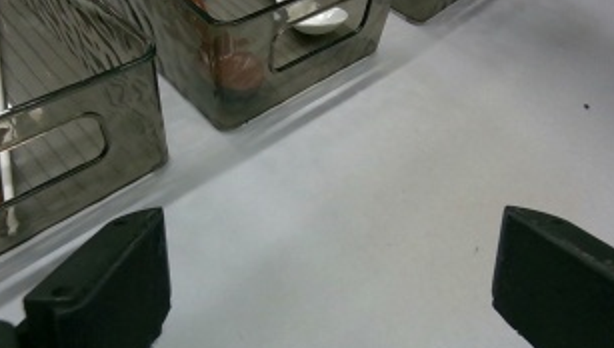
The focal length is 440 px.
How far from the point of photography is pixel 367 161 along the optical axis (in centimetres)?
27.3

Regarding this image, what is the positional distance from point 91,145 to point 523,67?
32.5cm

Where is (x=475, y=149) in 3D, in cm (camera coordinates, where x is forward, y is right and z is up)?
(29.3, 11.2, 1.6)

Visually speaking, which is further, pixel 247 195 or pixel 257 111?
pixel 257 111

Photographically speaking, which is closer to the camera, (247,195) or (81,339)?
(81,339)

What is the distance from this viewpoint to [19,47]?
11.45 inches

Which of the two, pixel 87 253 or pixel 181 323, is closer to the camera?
pixel 87 253

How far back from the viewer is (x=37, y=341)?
2.52 inches

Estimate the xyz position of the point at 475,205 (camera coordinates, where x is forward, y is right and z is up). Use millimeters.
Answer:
(263, 101, -19)

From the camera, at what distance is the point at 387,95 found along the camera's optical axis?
314 mm

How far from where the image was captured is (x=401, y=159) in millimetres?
278

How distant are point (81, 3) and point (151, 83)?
0.246 ft

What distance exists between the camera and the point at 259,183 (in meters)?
0.252

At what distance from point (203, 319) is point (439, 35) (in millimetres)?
296

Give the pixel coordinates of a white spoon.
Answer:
(325,21)

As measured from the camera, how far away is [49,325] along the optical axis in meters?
0.062

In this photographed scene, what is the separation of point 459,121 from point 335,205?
0.120m

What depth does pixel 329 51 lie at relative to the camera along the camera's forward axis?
29.0 centimetres
